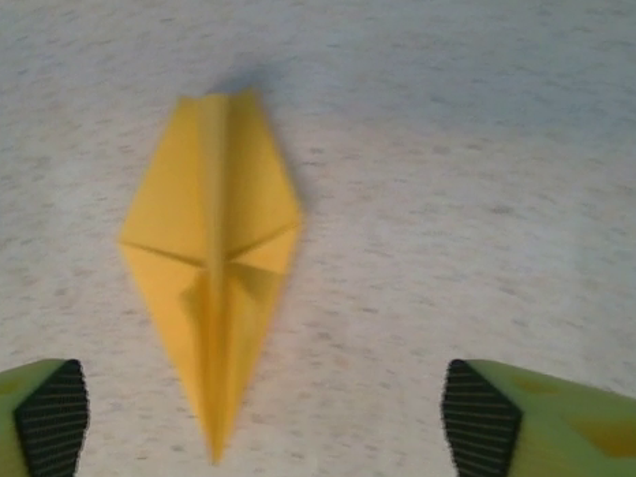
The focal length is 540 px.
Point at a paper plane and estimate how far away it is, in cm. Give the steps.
Location: (210, 230)
Opposite edges: (120, 238), (279, 292)
Apparent span = sqrt((279 - 120)^2 + (292 - 238)^2) = 168 px
True span ≈ 9.4 cm
Depth = focal length * true span / apparent span = 540 * 9.4 / 168 = 30.2 cm
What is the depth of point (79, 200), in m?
0.326
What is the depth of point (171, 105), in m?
0.336
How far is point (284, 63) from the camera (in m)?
0.335
